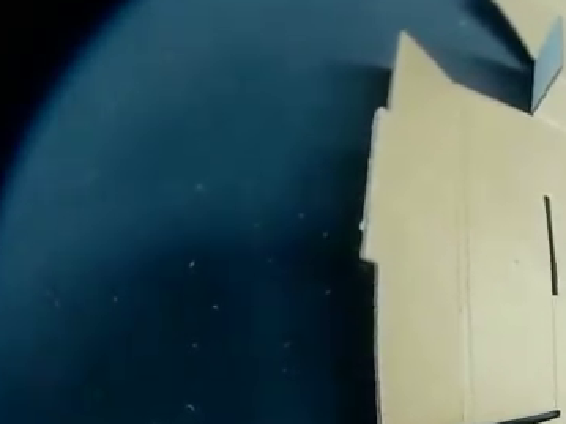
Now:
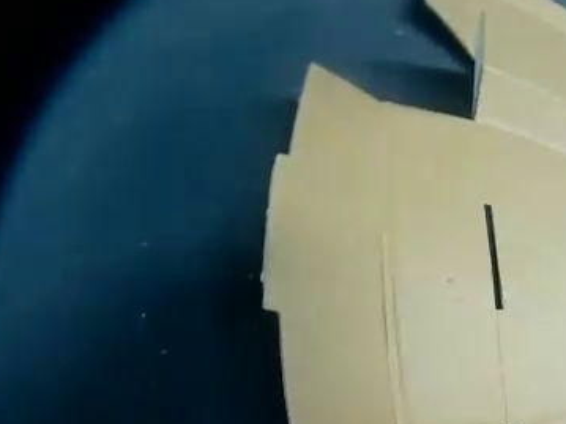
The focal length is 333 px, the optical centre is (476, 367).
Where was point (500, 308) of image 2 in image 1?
[555, 294]
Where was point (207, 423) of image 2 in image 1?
[262, 386]
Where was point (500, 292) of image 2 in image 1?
[556, 279]
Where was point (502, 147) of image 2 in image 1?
[556, 144]
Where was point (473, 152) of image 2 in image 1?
[534, 145]
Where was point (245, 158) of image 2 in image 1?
[321, 113]
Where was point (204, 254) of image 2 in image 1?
[273, 202]
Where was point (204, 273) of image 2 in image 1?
[272, 222]
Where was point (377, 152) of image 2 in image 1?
[452, 131]
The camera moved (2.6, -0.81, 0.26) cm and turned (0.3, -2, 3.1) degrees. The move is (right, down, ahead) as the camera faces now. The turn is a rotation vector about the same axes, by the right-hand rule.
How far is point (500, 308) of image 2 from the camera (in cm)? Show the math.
Match in image 1: (555, 294)
Lens distortion: small
With the camera's turn undone = (555, 294) rotated by (-0.3, 2, -3.1) degrees = (563, 291)
Disparity in x = 563 − 500 = 63 px
Pixels from centre = 563 − 476 = 87 px
Depth = (focal length × move right − pixels from centre × move ahead) ÷ disparity = (333 × 2.6 − 87 × 0.26) ÷ 63 = (865.8 − 22.62) ÷ 63 = 843.18 ÷ 63 = 13.4 cm
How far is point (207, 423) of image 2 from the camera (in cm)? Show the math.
Match in image 1: (262, 386)
Lens distortion: too large to triangulate
Depth ≈ 7.2 cm
